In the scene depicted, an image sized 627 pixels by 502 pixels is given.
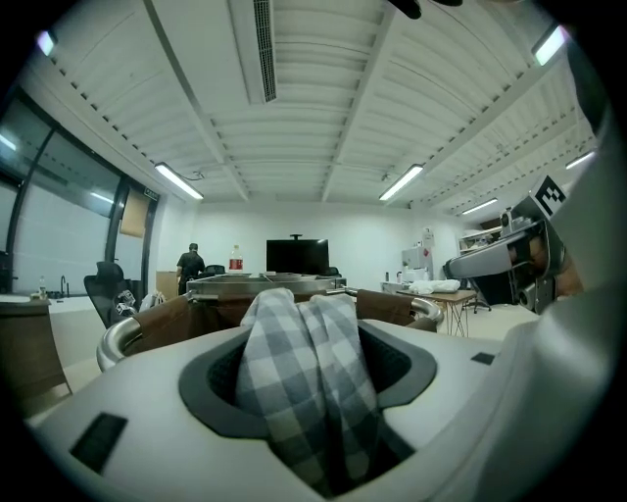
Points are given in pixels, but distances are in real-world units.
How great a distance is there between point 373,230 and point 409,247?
111.4 centimetres

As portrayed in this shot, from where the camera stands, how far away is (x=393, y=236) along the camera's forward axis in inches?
137.04

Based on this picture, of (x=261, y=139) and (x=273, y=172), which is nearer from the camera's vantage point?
(x=261, y=139)

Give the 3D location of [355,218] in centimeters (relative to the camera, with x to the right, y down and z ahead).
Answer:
(101.0, -76.0, 344.6)

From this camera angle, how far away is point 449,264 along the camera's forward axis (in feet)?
11.04

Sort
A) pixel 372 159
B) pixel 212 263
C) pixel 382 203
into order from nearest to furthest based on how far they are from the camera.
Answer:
pixel 372 159
pixel 212 263
pixel 382 203

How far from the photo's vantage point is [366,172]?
8.390 feet

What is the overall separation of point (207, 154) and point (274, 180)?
1369 millimetres

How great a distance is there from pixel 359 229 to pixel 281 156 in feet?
7.51

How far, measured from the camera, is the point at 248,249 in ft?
9.95

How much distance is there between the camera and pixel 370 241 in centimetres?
339.1

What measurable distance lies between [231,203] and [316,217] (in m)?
2.04

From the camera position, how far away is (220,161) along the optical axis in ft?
6.02

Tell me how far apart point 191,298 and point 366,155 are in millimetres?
2757

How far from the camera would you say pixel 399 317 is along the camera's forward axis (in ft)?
0.80

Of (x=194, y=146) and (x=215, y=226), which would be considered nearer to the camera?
(x=194, y=146)

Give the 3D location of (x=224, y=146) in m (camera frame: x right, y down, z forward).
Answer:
(-1.331, -1.557, 1.769)

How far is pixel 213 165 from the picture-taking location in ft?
6.67

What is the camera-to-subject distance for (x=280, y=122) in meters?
1.50

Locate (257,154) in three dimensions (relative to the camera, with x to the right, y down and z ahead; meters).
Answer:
(-0.896, -1.526, 2.048)

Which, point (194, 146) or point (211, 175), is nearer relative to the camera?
point (194, 146)

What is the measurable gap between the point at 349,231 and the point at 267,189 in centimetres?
211.9

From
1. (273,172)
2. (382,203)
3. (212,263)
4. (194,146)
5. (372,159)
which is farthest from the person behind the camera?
(382,203)
